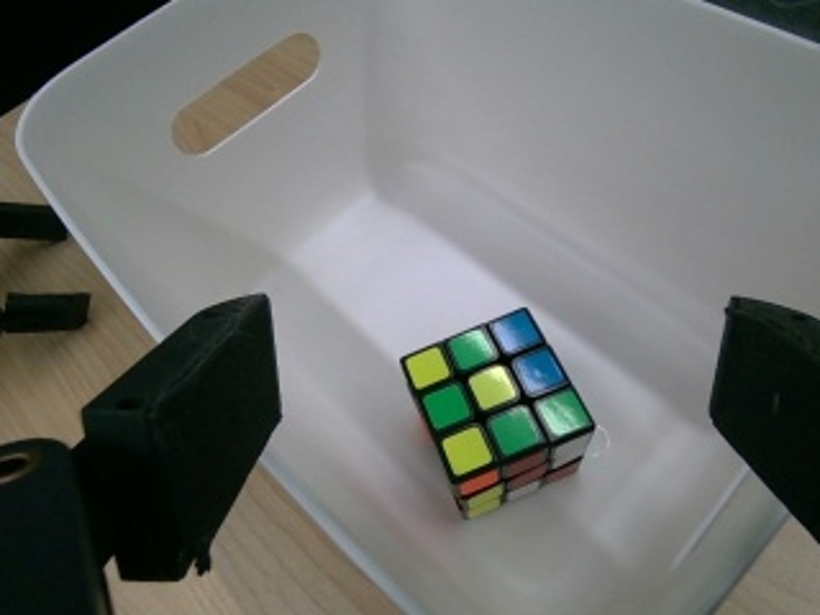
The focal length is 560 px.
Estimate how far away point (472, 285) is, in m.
0.30
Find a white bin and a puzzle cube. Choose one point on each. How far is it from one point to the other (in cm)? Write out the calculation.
White bin: at (729, 142), depth ~ 19.8 cm
Puzzle cube: at (500, 413), depth ~ 20.5 cm
Gap across the image ~ 12.7 cm
Depth gap = 20.5 - 19.8 = 0.7 cm
Distance = sqrt(gap across the image**2 + depth gap**2) = sqrt(12.7**2 + 0.7**2) = 12.7 cm
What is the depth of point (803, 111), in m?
0.17
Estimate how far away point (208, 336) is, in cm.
8.2
